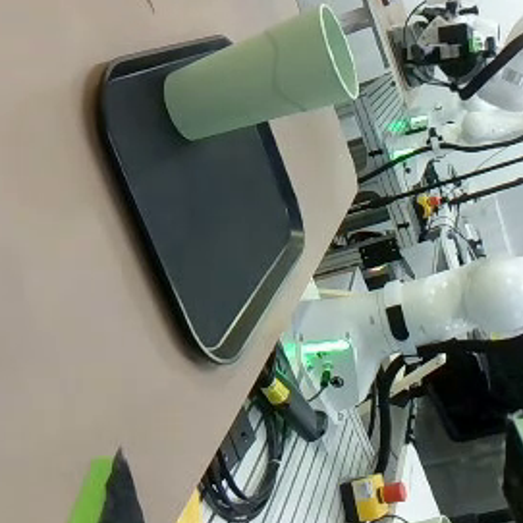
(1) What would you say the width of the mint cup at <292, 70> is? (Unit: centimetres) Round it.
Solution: Close to 7 cm.
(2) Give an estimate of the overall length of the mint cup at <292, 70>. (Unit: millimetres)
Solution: That's around 165 mm.
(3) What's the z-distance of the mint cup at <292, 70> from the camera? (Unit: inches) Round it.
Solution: 22 in from the camera.
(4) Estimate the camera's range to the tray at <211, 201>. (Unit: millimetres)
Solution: Somewhere near 638 mm.
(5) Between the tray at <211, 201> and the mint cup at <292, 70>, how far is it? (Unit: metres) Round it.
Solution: Roughly 0.16 m in a straight line.
